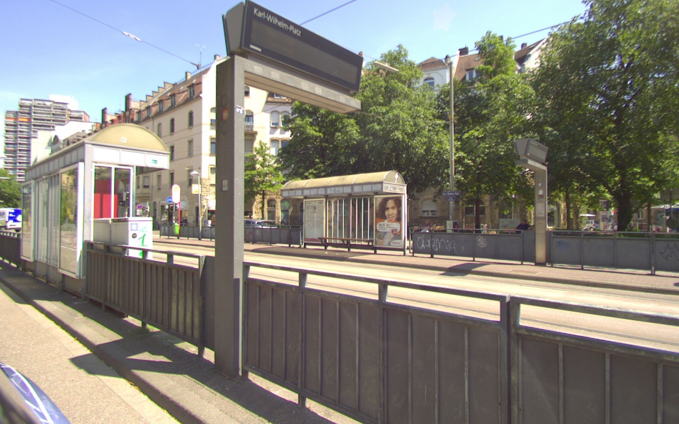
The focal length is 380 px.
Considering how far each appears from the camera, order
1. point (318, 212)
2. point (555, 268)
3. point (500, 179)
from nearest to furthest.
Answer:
point (555, 268) < point (318, 212) < point (500, 179)

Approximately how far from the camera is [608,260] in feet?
31.2

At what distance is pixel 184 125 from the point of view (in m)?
46.8

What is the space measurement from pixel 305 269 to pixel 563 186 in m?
14.9

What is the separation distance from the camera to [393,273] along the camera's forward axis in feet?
34.7

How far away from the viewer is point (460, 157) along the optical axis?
24059mm

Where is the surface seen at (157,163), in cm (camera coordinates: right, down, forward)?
(-339, -88, 710)

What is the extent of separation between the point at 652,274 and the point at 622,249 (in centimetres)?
78

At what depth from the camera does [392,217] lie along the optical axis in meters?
13.7

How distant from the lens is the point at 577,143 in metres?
16.7

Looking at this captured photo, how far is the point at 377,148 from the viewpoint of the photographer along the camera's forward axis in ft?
78.4

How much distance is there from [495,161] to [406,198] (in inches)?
520

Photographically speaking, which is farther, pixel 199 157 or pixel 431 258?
pixel 199 157

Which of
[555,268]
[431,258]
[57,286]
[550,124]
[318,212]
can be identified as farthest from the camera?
[550,124]

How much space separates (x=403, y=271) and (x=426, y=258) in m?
2.20

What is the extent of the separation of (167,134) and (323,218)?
4156 cm

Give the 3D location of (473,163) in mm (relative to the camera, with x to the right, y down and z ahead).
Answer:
(8829, -3086, 25093)

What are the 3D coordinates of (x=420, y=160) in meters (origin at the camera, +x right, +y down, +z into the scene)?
(5.53, -3.40, 25.99)

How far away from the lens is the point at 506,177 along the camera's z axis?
24.1m

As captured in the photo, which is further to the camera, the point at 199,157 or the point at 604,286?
the point at 199,157

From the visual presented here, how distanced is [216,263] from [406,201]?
6.81 metres

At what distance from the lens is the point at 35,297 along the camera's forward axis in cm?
666

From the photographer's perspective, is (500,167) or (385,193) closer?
(385,193)
